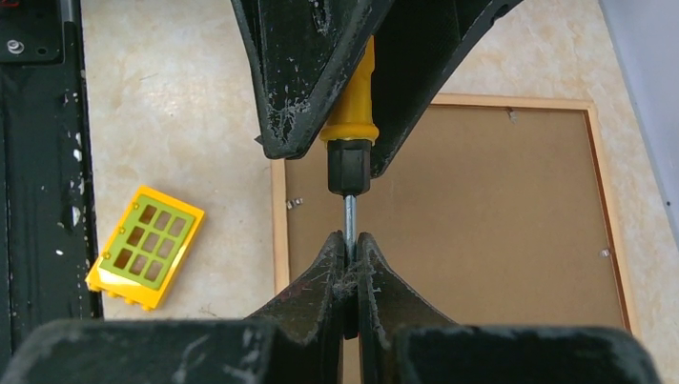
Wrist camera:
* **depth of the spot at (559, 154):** 21 in
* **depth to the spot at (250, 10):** 5 in
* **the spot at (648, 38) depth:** 22 in
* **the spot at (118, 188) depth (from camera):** 17 in
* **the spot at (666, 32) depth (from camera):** 21 in
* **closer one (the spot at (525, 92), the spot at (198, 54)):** the spot at (198, 54)
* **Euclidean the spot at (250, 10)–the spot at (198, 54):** 15 in
